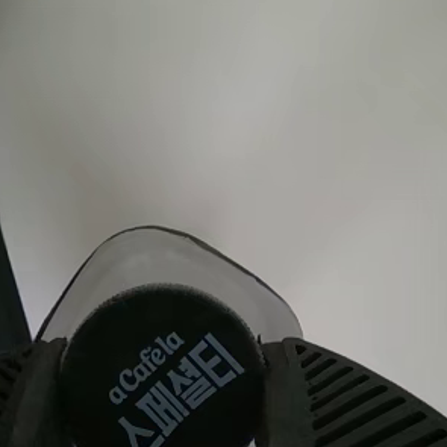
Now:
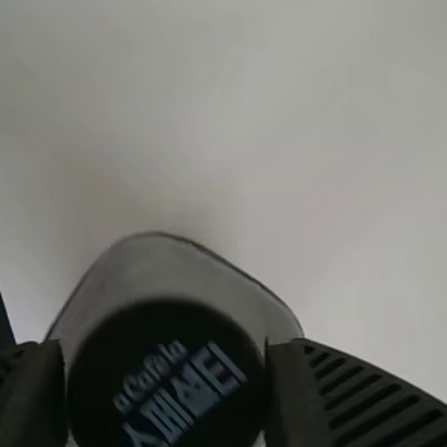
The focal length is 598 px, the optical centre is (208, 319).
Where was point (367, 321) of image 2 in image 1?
[348, 331]
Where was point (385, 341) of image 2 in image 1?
[365, 349]
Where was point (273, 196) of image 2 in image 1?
[266, 217]
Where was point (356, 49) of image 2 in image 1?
[342, 87]
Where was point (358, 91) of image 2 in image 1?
[343, 125]
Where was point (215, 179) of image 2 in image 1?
[215, 202]
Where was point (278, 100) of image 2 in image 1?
[271, 132]
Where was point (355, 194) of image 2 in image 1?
[339, 217]
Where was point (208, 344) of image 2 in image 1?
moved
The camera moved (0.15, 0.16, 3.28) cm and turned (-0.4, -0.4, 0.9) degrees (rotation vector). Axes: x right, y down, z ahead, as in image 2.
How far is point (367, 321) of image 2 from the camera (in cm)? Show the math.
In image 1: (348, 331)
Lens distortion: small
Corrected for the turn = (348, 331) rotated by (0.4, 0.4, -0.9) degrees = (353, 325)
Shift in x = 353 − 367 = -14 px
Pixels from centre = 353 − 208 = 145 px
Depth = (focal length × move right − pixels from centre × move ahead) ÷ shift = (598 × 0.15 − 145 × 3.28) ÷ (-14) = (89.7 − 475.6) ÷ (-14) = -385.9 ÷ (-14) = 27.6 cm
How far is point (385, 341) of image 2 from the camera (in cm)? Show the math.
In image 1: (365, 349)
Lens distortion: small
Corrected for the turn = (365, 349) rotated by (0.4, 0.4, -0.9) degrees = (370, 342)
Shift in x = 370 − 385 = -15 px
Pixels from centre = 370 − 208 = 162 px
Depth = (focal length × move right − pixels from centre × move ahead) ÷ shift = (598 × 0.15 − 162 × 3.28) ÷ (-15) = (89.7 − 531.36) ÷ (-15) = -441.66 ÷ (-15) = 29.4 cm
